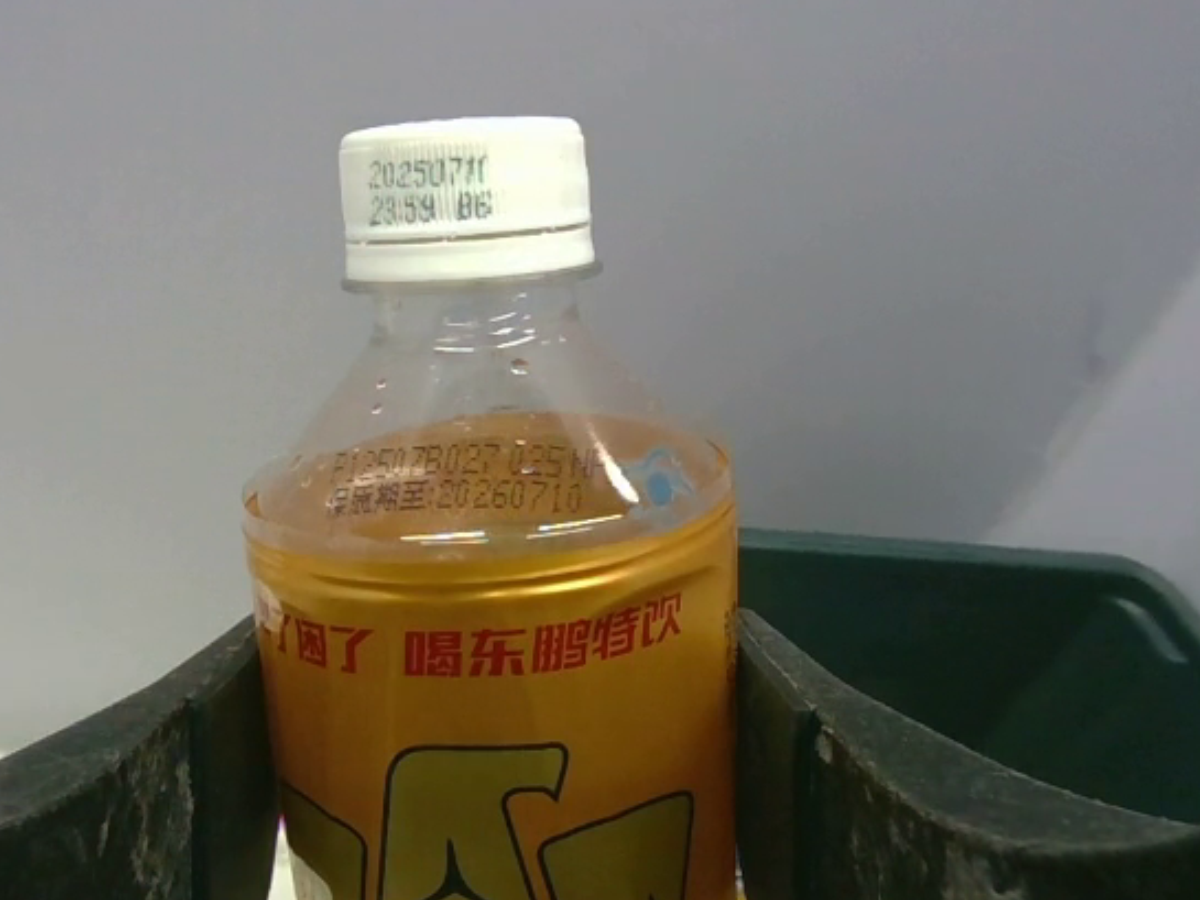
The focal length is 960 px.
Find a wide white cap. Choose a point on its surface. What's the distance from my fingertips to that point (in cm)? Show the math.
Where the fingertips would meet: pixel (504, 626), depth ≈ 14.9 cm
Wide white cap: pixel (467, 210), depth ≈ 10.9 cm
Ahead = object depth - fingertip depth = 10.9 - 14.9 = -4.0 cm
Right of the fingertips ≈ -0.2 cm
Down from the fingertips ≈ -5.3 cm
Straight-line distance = √(ahead² + right² + down²) = √((-4.0)² + (-0.2)² + (-5.3)²) = 6.6 cm
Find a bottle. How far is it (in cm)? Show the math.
Pixel: (492, 513)
Edges: (252, 575), (734, 572)
Size in the image = √((734 - 252)² + (575 - 572)²) = 482 px
Real size ≈ 5.8 cm
Distance from the camera = focal length × real size / size in the image = 960 × 5.8 / 482 = 11.6 cm
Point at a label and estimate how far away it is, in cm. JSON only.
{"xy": [505, 738], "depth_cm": 10.6}
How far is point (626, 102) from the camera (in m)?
0.351
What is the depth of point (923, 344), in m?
0.439
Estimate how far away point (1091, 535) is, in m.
0.473
